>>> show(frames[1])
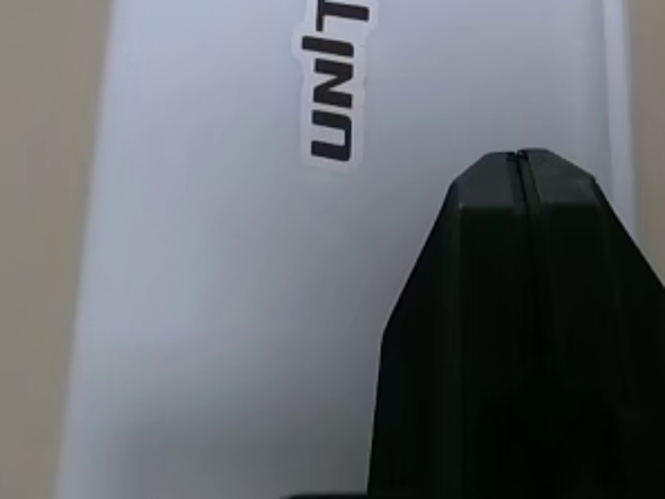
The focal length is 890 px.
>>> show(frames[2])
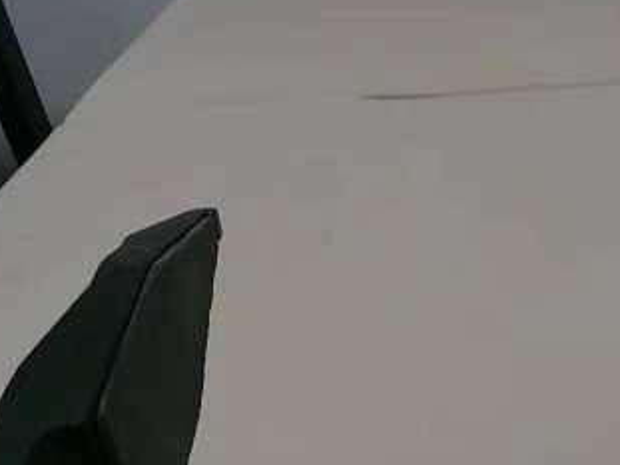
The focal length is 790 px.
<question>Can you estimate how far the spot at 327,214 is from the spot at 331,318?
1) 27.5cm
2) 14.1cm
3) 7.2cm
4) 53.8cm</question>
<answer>3</answer>
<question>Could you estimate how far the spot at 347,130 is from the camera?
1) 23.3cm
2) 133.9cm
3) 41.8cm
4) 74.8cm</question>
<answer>3</answer>
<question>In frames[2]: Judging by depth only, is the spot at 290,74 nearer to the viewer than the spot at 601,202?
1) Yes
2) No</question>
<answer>2</answer>
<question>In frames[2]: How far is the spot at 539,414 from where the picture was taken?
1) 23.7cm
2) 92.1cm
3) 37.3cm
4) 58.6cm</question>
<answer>1</answer>
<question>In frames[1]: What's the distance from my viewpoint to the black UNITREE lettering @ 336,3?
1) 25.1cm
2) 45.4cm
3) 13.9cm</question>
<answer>3</answer>
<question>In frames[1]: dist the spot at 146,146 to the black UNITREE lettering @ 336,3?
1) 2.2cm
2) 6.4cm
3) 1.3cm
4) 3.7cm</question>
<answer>4</answer>
